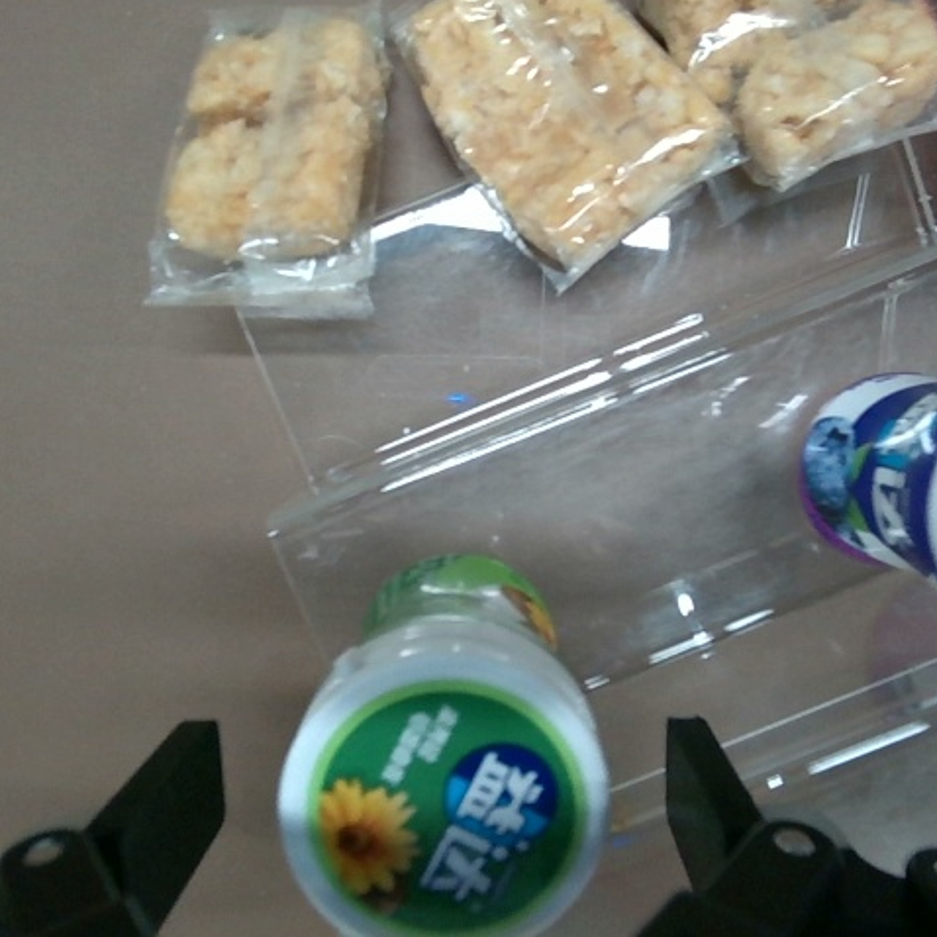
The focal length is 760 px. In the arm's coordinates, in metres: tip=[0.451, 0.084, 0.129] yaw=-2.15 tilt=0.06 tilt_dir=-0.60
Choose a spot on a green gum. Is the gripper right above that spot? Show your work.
Green gum: at (443, 804)
Going straight down, the gripper lands at: (449, 727)
Gap right in the image ≈ 0.002 m
Gap up in the image ≈ 0.002 m
Image right, in the arm's axes = (cos(yaw), sin(yaw)) = (cos(-2.15), sin(-2.15)) = (-0.547, -0.837)
Image up, in the arm's axes = (-sin(yaw), cos(yaw)) = (0.837, -0.547)
Move = gap right * image right + gap up * image up = 0.002 * (-0.547, -0.837) + 0.002 * (0.837, -0.547) = (0.001, -0.003) m
Target = tip + move = (0.451, 0.084) + (0.001, -0.003) = (0.452, 0.081) m
Length of the move = sqrt(0.001^2 + (-0.003)^2) = 0.003 m
Lined up (within 0.02 m)? 0.003 < 0.02, so yes
